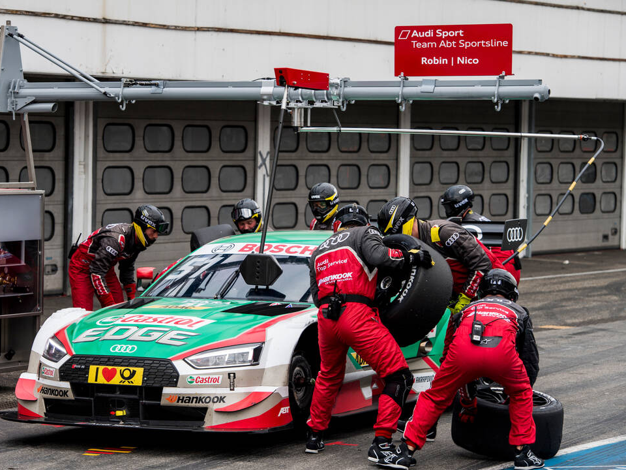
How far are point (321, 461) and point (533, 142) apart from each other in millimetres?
30132

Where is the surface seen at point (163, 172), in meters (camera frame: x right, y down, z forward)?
(-2.38, -0.99, 31.79)

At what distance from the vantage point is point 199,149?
32.7m

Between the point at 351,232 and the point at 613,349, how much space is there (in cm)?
969

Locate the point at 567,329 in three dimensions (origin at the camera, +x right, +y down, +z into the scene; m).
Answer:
(3.27, 1.21, 25.67)

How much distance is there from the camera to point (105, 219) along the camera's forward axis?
30.4 m

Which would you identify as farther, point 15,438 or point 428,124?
point 428,124

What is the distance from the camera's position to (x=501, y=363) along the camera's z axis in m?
12.6

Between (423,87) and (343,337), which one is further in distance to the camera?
(423,87)

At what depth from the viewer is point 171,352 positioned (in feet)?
43.4

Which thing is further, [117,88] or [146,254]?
[146,254]

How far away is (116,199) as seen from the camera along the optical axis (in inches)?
1207

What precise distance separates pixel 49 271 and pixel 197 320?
51.1ft

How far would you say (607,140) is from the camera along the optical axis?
4644 cm

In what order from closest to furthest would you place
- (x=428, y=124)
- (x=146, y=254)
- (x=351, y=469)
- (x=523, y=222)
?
(x=351, y=469), (x=523, y=222), (x=146, y=254), (x=428, y=124)

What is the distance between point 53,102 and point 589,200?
79.0ft

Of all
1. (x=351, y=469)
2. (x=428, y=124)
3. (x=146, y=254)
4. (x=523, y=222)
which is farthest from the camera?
(x=428, y=124)

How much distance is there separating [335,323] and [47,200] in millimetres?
16570

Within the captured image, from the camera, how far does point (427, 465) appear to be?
13102 mm

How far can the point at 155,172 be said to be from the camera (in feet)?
104

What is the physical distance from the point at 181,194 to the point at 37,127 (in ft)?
12.7

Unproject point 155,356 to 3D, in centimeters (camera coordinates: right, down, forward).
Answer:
(-104, 80, 1318)

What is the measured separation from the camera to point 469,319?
12.9 meters
